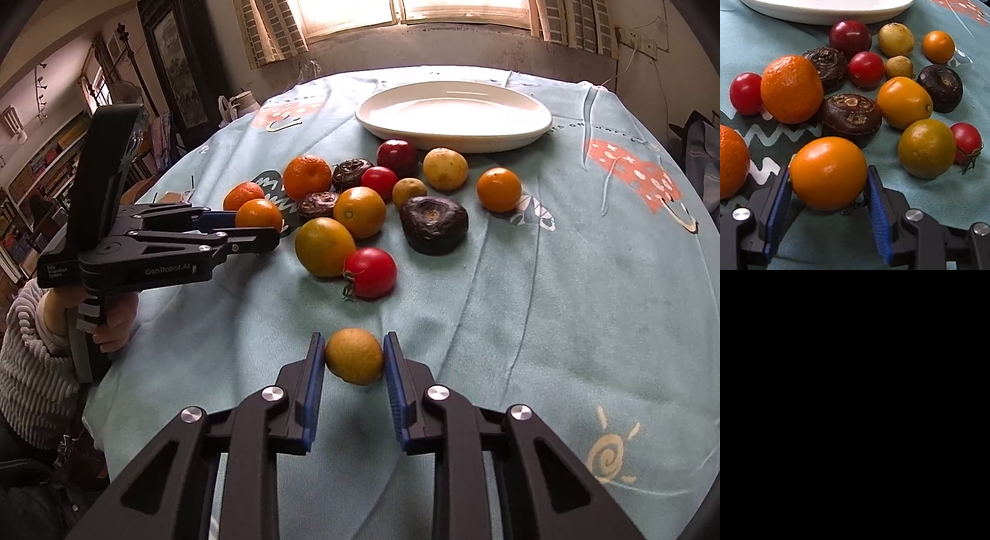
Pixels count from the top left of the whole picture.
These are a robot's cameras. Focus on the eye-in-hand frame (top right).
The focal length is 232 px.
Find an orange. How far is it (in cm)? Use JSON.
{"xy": [828, 173], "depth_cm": 10.1}
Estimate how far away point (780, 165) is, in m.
0.144
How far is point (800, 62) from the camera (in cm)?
15.0
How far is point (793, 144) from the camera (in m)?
0.155
